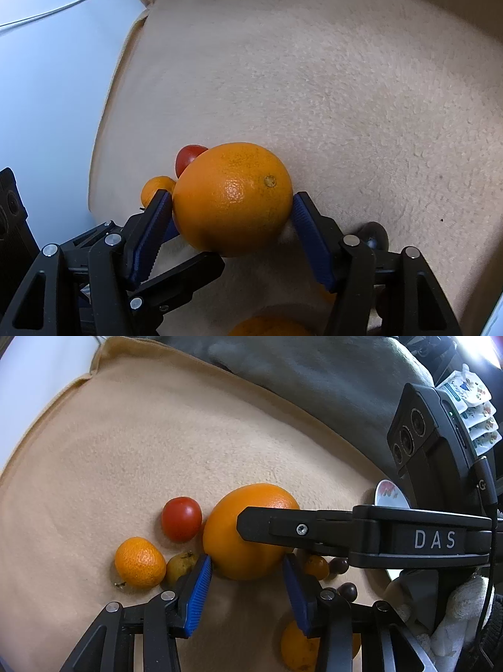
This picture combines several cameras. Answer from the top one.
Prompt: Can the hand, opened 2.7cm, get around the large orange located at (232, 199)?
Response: No.

